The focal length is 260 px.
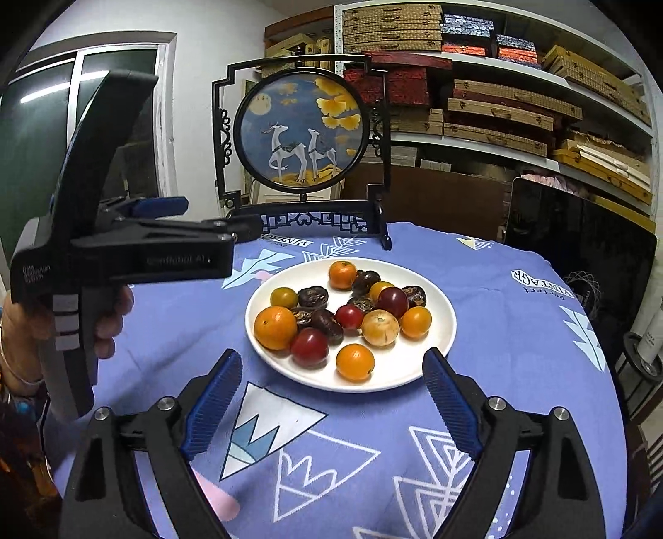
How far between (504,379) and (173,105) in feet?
5.447

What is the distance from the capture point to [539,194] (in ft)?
2.574

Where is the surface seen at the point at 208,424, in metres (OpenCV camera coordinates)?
(-0.046, 0.052, 0.075)

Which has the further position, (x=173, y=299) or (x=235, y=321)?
(x=173, y=299)

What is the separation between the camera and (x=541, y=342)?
25.7 centimetres

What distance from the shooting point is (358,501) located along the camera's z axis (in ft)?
0.448

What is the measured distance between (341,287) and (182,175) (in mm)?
1320

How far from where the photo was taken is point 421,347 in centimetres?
27.5

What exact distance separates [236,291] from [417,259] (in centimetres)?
35.4

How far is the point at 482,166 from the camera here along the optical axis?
0.994m

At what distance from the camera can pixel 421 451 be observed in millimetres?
171

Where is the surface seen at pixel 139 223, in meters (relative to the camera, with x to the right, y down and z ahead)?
(-0.092, -0.028, 0.093)

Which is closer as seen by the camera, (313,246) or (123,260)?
(123,260)

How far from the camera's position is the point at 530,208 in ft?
2.739

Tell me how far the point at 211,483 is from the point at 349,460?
0.383 feet

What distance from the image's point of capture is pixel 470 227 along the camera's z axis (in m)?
1.070

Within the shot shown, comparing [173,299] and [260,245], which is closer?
[173,299]
